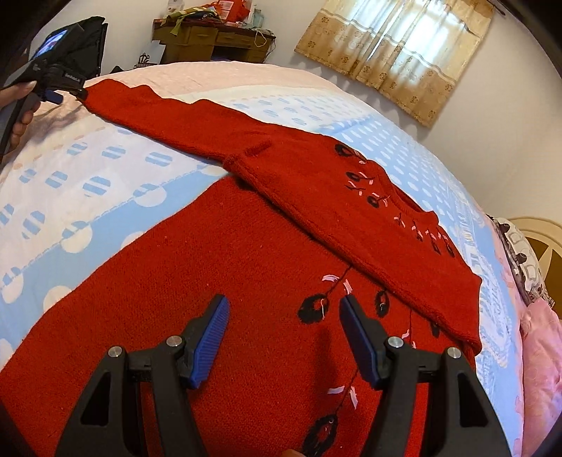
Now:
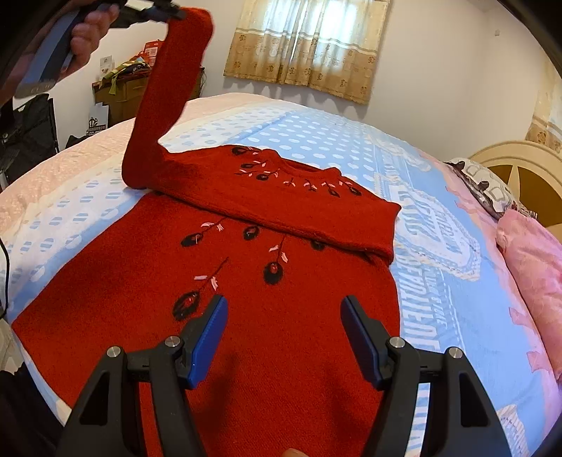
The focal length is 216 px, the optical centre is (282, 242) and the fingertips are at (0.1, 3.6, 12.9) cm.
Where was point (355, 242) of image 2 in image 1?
[457, 327]
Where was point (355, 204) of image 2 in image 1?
[453, 270]
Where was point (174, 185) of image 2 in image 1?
[269, 179]
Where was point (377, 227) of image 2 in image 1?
[472, 310]
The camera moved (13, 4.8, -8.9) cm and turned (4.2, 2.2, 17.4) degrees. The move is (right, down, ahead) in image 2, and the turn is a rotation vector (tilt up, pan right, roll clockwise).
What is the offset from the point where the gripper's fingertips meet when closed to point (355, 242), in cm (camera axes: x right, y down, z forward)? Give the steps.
Match in image 1: (457, 327)
Lens distortion: too large to triangulate
Depth by eye: about 25.3 cm
Right of the camera: about 8.9 cm
Down from the camera: about 0.0 cm
From the fingertips = (right, down, depth) - fingertips = (8.9, 0.0, 25.3) - (0.1, 3.6, 12.9) = (8.8, -3.6, 12.4) cm
If I closed now, would that point be between the fingertips? no
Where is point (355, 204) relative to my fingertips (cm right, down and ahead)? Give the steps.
Match in image 1: (453, 270)
Lens distortion: too large to triangulate
Depth by eye: about 34.3 cm
Right of the camera: about 12.2 cm
Down from the camera: about -6.2 cm
From the fingertips = (right, down, depth) - fingertips = (12.2, -6.2, 34.3) - (0.1, 3.6, 12.9) = (12.1, -9.8, 21.4) cm
If I closed now, would that point be between the fingertips? no
